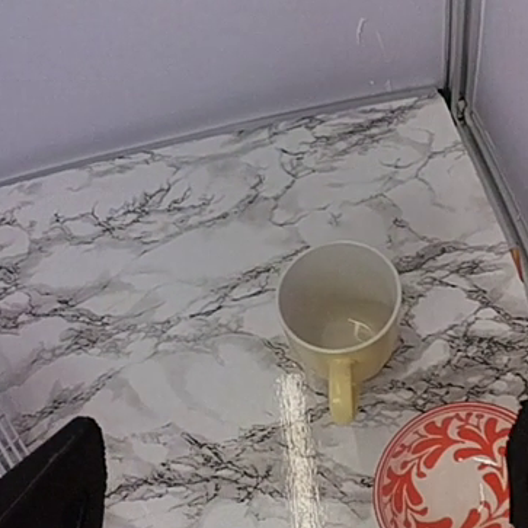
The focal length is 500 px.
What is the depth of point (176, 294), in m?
0.449
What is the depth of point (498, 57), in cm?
47.2
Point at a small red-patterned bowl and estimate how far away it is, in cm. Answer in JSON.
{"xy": [441, 477], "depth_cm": 30.4}
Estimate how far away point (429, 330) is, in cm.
38.9
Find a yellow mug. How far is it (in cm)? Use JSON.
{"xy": [341, 288], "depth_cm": 36.2}
